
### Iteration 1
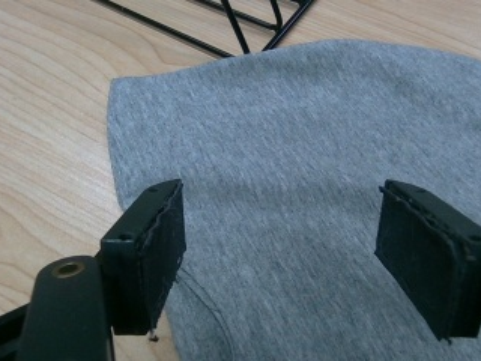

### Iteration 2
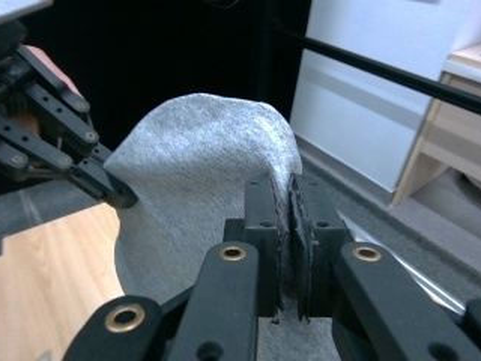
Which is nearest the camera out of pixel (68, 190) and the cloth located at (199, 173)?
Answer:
The cloth located at (199, 173) is in front.
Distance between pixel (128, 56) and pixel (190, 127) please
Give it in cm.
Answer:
Looks like 134.4 centimetres.
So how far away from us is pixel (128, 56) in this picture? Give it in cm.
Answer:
That's 133.2 centimetres.
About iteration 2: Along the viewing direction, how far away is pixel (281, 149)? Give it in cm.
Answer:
Pixel (281, 149) sits about 12.9 centimetres away.
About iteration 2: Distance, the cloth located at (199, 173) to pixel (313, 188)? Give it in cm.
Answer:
It comes to 5.8 centimetres.
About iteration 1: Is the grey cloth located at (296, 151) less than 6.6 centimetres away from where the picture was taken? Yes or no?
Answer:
No.
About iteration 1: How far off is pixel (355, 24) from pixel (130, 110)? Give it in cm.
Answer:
Somewhere around 14.2 centimetres.
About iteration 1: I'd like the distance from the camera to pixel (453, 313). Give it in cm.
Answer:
Roughly 6.8 centimetres.
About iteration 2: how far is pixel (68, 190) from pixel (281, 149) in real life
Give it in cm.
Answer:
It comes to 167.8 centimetres.
